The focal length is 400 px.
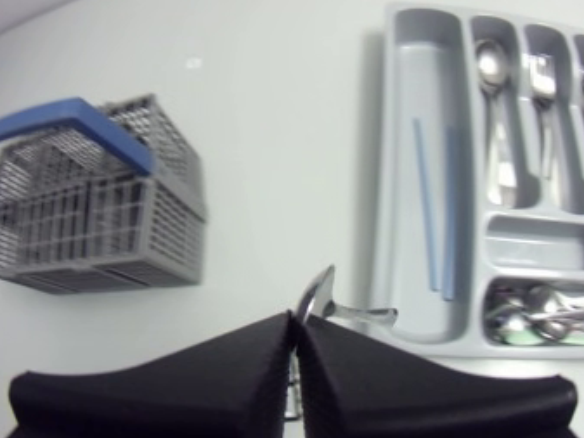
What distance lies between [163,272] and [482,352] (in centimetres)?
27.2

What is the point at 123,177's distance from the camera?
0.29 m

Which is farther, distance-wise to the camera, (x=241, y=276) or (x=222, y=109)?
(x=222, y=109)

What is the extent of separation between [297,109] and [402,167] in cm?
13.4

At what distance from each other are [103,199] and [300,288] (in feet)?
0.63

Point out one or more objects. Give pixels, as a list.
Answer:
- metal utensil (319, 291)

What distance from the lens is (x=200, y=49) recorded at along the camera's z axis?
0.49 meters

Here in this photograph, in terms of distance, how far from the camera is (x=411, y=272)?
0.34 m

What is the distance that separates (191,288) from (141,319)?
0.07 meters

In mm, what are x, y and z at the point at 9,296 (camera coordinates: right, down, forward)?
(-384, 106, 429)

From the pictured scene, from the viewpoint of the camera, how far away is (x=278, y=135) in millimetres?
418

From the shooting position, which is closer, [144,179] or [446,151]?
[144,179]

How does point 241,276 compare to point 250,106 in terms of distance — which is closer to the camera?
point 241,276

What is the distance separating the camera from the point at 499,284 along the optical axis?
0.973ft

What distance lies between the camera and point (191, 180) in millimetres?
382

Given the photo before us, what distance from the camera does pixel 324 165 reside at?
39.6 centimetres

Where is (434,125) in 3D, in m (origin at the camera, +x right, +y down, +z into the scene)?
(0.148, -0.098, 0.385)

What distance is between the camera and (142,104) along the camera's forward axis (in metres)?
0.32
